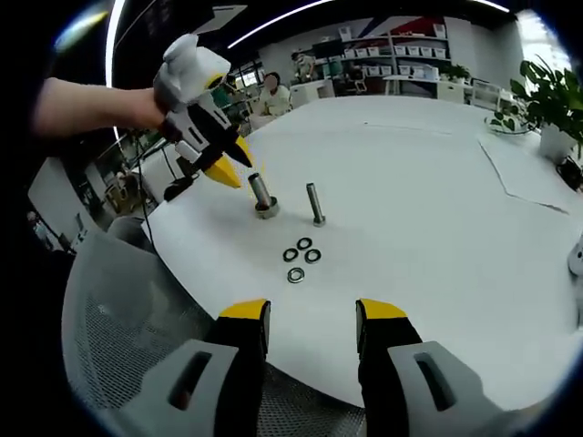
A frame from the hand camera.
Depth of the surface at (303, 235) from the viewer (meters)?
It's 0.244 meters away.
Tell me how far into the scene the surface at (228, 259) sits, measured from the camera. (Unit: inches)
Roughly 9.7 inches from the viewpoint.
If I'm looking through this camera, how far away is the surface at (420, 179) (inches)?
Looks like 10.4 inches.
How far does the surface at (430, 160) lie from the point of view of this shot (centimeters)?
It's 29.7 centimeters away.
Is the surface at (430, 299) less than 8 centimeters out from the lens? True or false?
False.
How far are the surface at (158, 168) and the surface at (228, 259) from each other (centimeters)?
214.3 centimeters or so.
